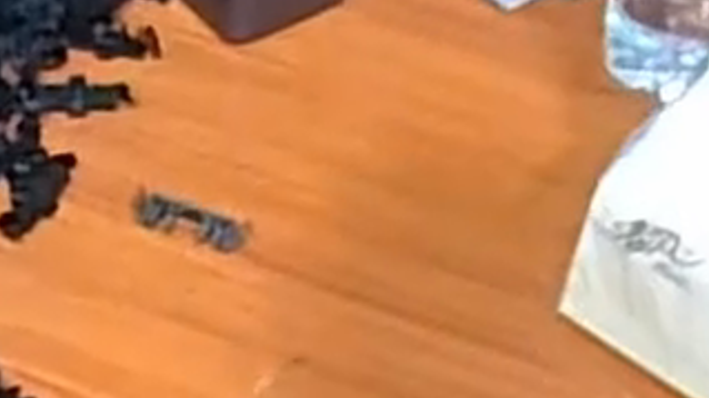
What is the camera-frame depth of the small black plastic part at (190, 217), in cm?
51.3
